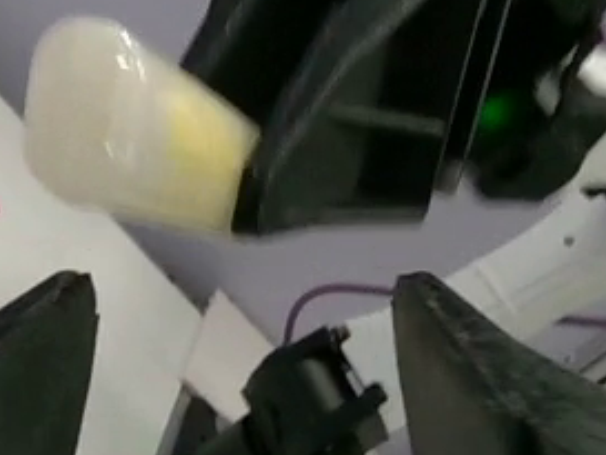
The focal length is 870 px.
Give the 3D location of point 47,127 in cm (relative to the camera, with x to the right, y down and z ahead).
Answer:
(-3.2, -1.3, 10.7)

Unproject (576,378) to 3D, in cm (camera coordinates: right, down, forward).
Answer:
(3.0, 1.6, 9.6)

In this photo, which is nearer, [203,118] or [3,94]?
[203,118]

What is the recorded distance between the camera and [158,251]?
864mm

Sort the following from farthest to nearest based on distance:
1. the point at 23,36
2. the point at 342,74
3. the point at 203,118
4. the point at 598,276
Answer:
the point at 23,36 → the point at 598,276 → the point at 342,74 → the point at 203,118

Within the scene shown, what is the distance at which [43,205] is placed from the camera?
0.689m

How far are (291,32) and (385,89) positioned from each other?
0.025 metres

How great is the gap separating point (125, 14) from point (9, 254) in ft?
0.953

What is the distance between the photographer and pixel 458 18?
7.94 inches

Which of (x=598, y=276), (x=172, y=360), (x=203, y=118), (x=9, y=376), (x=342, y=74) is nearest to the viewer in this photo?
(x=9, y=376)

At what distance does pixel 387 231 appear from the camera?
85.0 centimetres

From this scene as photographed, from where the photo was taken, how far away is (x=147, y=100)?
113 mm

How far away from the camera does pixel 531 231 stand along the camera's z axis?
553mm

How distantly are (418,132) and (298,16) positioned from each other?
1.53 inches

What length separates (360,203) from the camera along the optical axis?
0.199 m

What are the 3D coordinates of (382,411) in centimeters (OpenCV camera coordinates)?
(4.8, 11.0, 53.0)

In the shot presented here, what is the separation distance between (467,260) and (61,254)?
1.296 feet

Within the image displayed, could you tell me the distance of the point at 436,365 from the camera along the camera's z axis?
0.370ft

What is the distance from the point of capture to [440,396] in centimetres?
11.0

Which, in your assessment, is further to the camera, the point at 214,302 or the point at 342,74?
the point at 214,302

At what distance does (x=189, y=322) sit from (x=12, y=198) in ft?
0.655

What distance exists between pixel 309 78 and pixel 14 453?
92 mm

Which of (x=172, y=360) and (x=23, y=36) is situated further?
(x=23, y=36)
